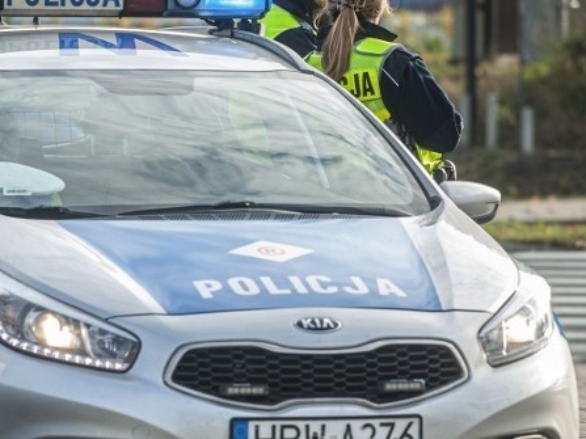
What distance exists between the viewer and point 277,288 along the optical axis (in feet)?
19.3

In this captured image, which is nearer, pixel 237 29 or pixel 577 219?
pixel 237 29

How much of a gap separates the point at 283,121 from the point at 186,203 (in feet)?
2.33

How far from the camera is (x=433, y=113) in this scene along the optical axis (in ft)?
27.1

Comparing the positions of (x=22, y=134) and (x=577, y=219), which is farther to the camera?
(x=577, y=219)

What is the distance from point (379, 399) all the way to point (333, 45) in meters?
2.77

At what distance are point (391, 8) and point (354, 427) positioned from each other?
3232 millimetres

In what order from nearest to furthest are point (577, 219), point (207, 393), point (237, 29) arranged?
1. point (207, 393)
2. point (237, 29)
3. point (577, 219)

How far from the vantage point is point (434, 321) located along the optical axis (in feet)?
19.5

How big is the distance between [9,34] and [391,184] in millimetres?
1428

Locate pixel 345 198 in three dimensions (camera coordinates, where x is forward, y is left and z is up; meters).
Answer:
(6.72, -0.16, 0.06)

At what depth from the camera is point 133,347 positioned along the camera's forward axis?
18.8 ft

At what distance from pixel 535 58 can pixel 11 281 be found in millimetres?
28503

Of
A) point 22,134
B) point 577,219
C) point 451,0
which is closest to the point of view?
point 22,134

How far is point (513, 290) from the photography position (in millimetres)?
6246

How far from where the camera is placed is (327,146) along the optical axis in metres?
7.03

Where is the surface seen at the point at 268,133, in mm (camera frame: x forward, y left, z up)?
(7002, 79, 274)

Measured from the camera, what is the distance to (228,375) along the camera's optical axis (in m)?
5.72

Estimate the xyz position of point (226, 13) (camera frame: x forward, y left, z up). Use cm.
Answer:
(786, 24, 73)

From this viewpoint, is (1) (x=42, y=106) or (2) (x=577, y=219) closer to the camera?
(1) (x=42, y=106)

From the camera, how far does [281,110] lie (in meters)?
7.15

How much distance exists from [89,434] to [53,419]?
10 centimetres

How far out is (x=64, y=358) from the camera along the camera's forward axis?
5.74 m
